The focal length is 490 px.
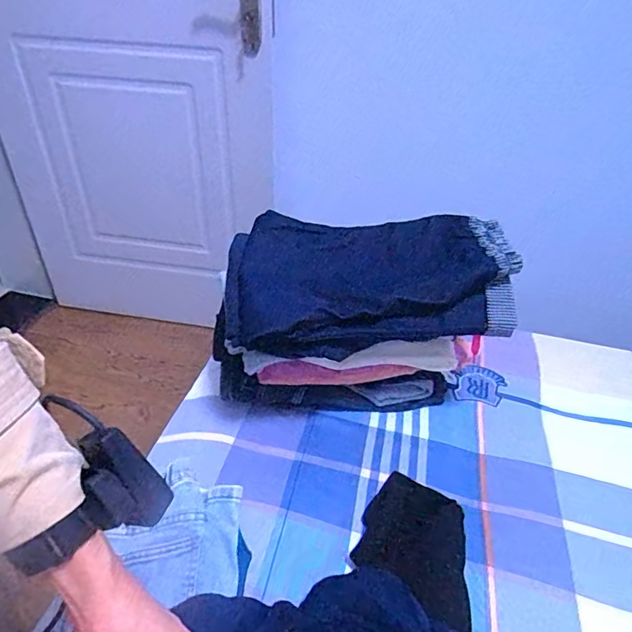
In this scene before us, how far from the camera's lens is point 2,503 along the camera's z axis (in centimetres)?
27.0

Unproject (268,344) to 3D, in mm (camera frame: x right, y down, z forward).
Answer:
(-59, 36, 615)

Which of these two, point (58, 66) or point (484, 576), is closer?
point (484, 576)

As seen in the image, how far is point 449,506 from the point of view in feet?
1.91

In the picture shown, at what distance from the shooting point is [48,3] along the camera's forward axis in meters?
1.21

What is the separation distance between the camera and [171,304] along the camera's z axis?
167.9cm

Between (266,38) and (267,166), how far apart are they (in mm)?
339

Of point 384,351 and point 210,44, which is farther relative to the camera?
point 210,44

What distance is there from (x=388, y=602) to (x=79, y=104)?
141.7 centimetres

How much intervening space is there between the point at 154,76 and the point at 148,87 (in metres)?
0.04

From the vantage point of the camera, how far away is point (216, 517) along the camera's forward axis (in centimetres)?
54.6

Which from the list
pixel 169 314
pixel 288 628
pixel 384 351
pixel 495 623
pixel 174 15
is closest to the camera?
pixel 288 628

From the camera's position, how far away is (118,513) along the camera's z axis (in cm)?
30.9

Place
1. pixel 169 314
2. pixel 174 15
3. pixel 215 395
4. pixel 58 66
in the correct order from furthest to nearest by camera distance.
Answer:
1. pixel 169 314
2. pixel 58 66
3. pixel 174 15
4. pixel 215 395

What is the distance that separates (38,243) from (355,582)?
1.57 metres

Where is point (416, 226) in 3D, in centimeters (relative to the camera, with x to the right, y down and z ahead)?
(14.7, -13.0, 72.0)

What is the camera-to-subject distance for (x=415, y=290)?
631 mm

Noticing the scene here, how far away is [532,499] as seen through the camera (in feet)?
2.13

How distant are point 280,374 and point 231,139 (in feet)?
2.89

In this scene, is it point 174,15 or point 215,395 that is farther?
point 174,15

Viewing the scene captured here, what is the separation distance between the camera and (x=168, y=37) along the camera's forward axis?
1205 mm

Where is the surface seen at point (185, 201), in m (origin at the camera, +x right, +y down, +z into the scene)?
(-0.394, -0.345, 1.489)

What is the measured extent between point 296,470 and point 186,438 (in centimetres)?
16.6
